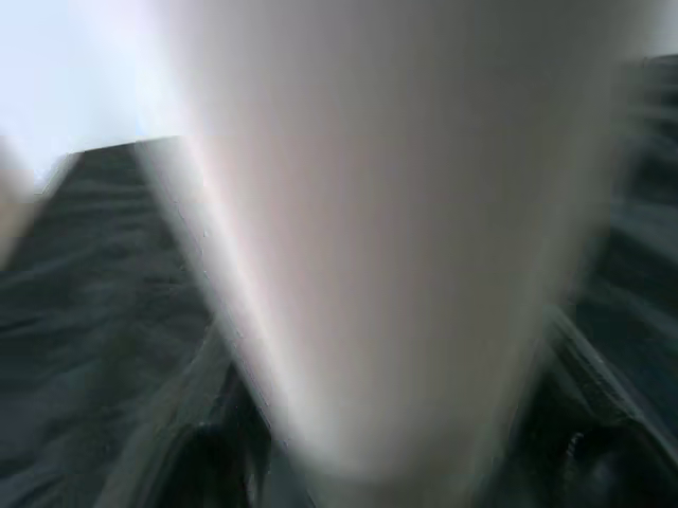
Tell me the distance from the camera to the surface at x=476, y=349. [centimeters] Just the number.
6.1

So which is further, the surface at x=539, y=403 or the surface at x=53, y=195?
surface at x=53, y=195

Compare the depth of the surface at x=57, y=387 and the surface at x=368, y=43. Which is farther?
surface at x=57, y=387

